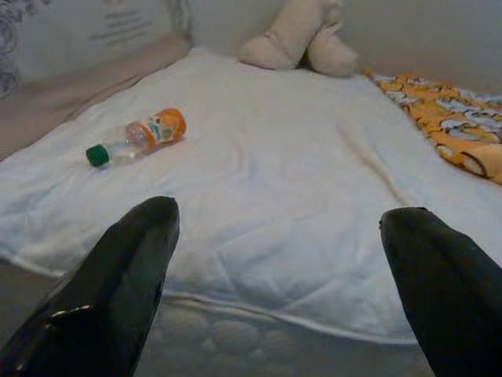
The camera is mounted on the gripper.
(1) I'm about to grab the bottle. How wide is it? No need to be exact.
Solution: Around 0.06 meters
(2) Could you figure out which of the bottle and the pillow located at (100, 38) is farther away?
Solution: The pillow
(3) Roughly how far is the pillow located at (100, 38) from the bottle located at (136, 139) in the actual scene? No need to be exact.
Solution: Around 0.44 meters
